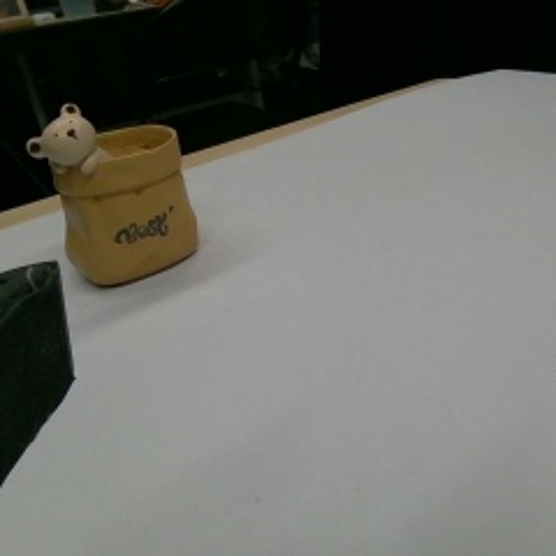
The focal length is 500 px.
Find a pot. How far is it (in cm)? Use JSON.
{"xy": [128, 207], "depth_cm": 29.0}
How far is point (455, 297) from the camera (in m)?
0.264
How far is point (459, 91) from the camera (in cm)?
60.2
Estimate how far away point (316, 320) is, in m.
0.259
